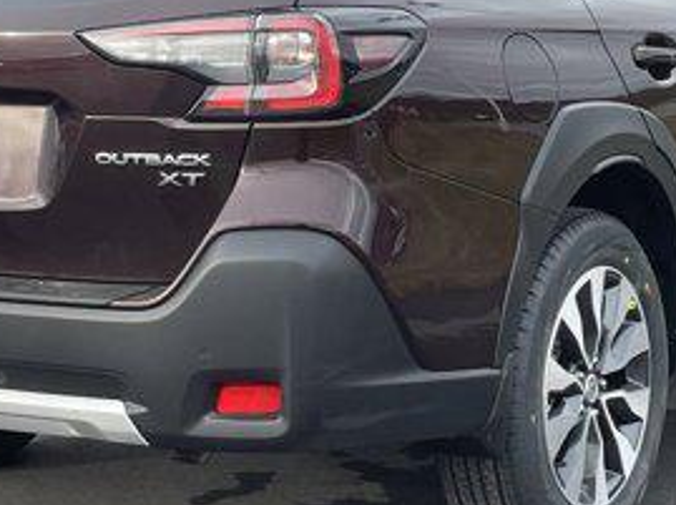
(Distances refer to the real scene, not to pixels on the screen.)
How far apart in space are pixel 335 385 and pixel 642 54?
1313 millimetres

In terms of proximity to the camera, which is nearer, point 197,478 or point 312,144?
point 312,144

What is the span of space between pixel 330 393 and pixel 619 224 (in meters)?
1.06

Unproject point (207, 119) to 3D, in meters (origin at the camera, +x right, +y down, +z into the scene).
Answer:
(-0.24, -0.25, 4.03)

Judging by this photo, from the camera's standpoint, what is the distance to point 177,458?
568cm

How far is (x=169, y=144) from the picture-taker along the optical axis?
4049mm

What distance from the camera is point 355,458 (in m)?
5.70

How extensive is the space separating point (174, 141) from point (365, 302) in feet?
1.54

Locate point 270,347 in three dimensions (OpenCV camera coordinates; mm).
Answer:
(-125, 176, 4012)

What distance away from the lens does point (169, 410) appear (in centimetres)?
404

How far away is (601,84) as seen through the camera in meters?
4.75

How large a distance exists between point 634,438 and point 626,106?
770mm

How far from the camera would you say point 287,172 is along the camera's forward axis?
403 cm

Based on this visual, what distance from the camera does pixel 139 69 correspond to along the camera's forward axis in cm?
405

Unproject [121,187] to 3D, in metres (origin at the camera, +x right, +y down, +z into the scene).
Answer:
(-0.41, -0.12, 4.09)

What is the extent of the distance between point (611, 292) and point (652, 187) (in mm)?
318

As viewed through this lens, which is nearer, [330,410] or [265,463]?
[330,410]

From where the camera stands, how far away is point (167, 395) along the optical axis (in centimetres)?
403

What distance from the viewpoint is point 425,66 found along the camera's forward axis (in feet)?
13.9

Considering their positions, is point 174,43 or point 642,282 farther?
point 642,282

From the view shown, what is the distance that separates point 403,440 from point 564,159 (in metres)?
0.73
